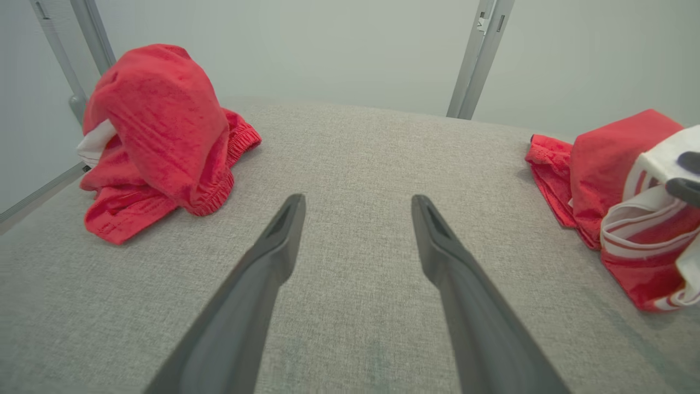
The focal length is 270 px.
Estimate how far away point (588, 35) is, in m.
0.587
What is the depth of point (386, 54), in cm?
66.3
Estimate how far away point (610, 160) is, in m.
0.208
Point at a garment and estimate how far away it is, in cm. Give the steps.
Pixel: (176, 140)
Endpoints: (94, 91), (202, 215)
Size in the image = √((202 - 94)² + (215 - 91)²) = 164 px
Real size ≈ 10.7 cm
Depth = focal length · real size / size in the image = 270 · 10.7 / 164 = 17.6 cm
